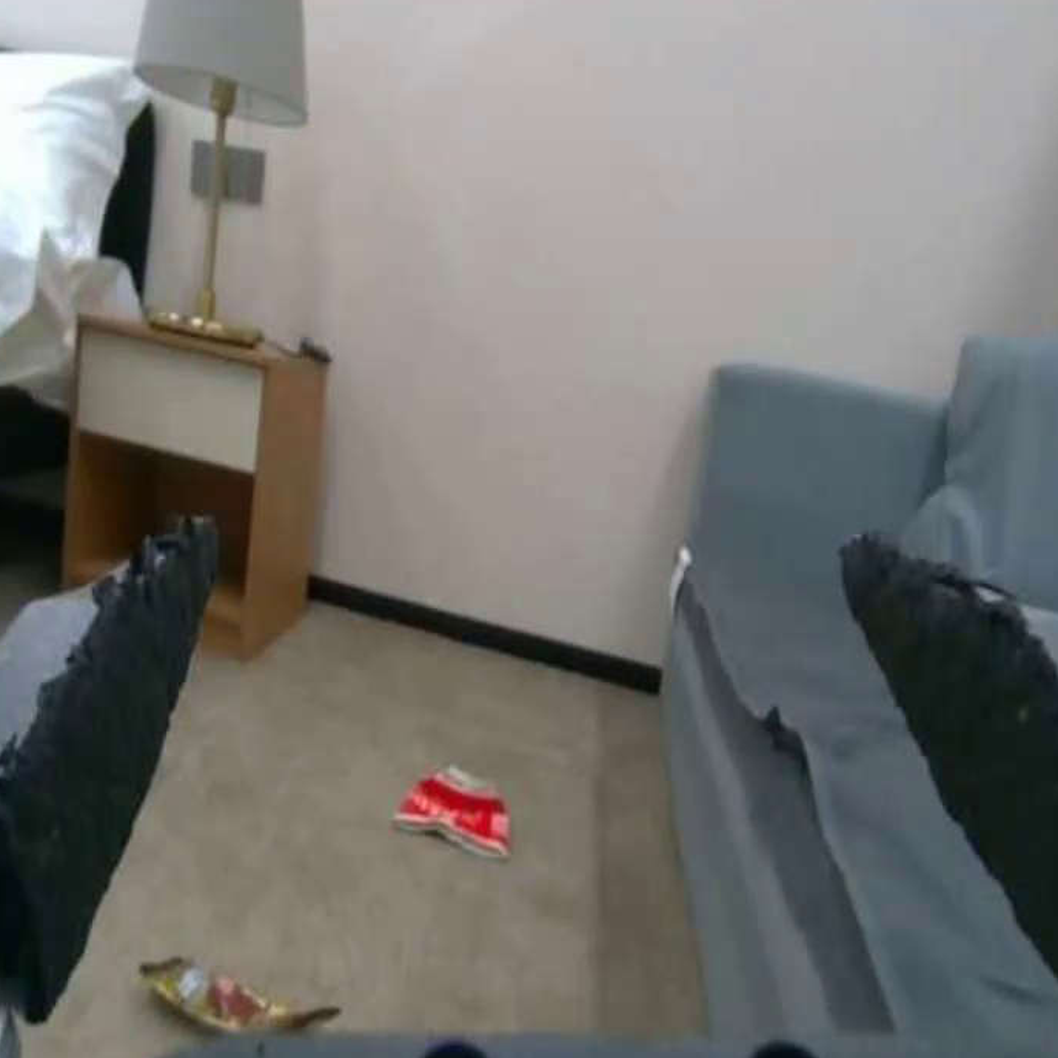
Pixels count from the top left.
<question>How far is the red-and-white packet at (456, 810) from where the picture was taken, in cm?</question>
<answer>Around 112.9 cm</answer>
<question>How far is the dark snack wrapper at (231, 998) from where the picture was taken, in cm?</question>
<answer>Around 75.0 cm</answer>
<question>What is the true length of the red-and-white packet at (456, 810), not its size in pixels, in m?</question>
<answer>Around 0.158 m</answer>
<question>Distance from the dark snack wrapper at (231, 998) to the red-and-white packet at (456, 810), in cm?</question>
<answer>Around 44.1 cm</answer>
